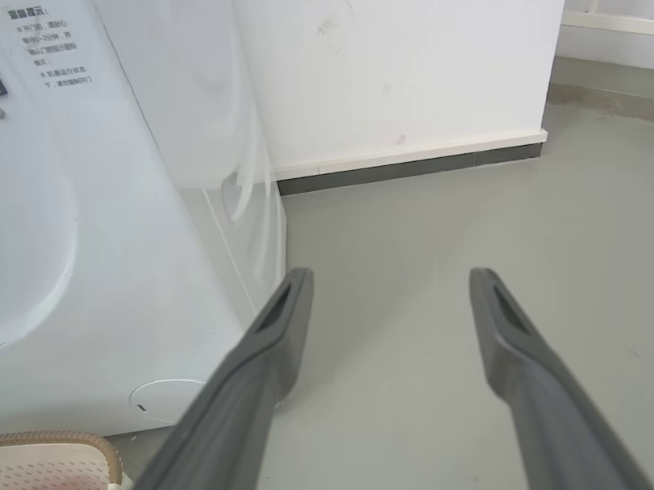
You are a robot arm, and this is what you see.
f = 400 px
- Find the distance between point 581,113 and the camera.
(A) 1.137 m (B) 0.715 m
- (A)
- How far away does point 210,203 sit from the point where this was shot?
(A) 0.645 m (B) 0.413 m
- (B)
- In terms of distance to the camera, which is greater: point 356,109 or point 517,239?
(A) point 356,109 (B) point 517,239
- (A)
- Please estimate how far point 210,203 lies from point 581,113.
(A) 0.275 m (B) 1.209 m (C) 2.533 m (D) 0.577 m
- (B)
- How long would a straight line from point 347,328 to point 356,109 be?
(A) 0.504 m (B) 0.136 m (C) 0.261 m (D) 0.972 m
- (A)
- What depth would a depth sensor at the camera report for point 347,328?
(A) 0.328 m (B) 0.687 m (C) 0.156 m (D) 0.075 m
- (B)
